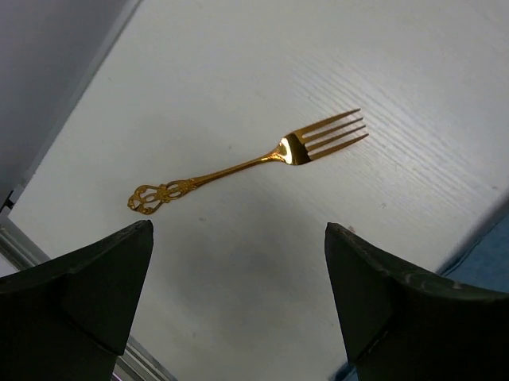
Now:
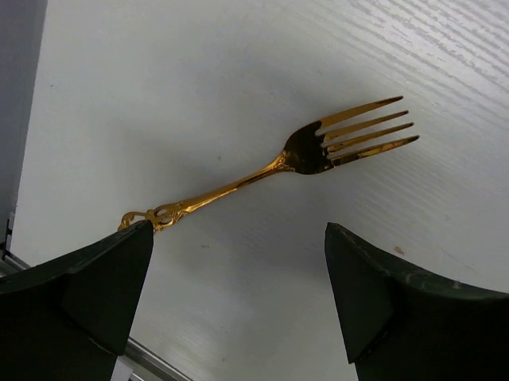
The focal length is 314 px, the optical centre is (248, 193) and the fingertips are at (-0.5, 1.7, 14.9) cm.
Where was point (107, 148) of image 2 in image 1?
[138, 131]
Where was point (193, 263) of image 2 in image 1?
[191, 236]
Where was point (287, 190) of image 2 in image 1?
[276, 176]
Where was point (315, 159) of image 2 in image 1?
[299, 154]
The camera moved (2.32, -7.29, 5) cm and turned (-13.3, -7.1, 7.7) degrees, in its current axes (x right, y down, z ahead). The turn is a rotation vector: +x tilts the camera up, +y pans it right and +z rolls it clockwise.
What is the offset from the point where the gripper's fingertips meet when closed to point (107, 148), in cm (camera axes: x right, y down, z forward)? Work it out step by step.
Match in image 1: (138, 131)
Lens distortion: small
Without the rotation = (138, 131) rotated by (13.3, 7.1, -7.7) degrees = (162, 68)
Shift in y = 68 - 148 = -80 px
Pixels from centre = 68 - 193 = -125 px
Depth = (focal length * move down - pixels from centre * move ahead) / shift = (314 * (-7.29) - (-125) * 5) / (-80) = (-2289.06 - (-625)) / (-80) = -1664.06 / (-80) = 20.8 cm
Right of the camera = (x - centre x) * depth / focal length = (107 - 248) * 20.8 / 314 = -9.3 cm
Down from the camera = (y - centre y) * depth / focal length = (148 - 193) * 20.8 / 314 = -3.0 cm
Offset = (right, down, depth) - fingertips = (-9.3, -3.0, 20.8) - (-0.5, 1.7, 14.9) = (-8.8, -4.7, 5.9) cm
Would the fingertips close on that exact spot? no
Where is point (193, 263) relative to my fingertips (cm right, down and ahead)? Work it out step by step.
Match in image 1: (191, 236)
Lens distortion: small
Without the rotation = (191, 236) rotated by (13.3, 7.1, -7.7) degrees = (232, 167)
Shift in y = 167 - 263 = -96 px
Pixels from centre = 167 - 193 = -26 px
Depth = (focal length * move down - pixels from centre * move ahead) / shift = (314 * (-7.29) - (-26) * 5) / (-96) = (-2289.06 - (-130)) / (-96) = -2159.06 / (-96) = 22.5 cm
Right of the camera = (x - centre x) * depth / focal length = (193 - 248) * 22.5 / 314 = -3.9 cm
Down from the camera = (y - centre y) * depth / focal length = (263 - 193) * 22.5 / 314 = 5.0 cm
Offset = (right, down, depth) - fingertips = (-3.9, 5.0, 22.5) - (-0.5, 1.7, 14.9) = (-3.4, 3.3, 7.6) cm
Would the fingertips close on that exact spot? no
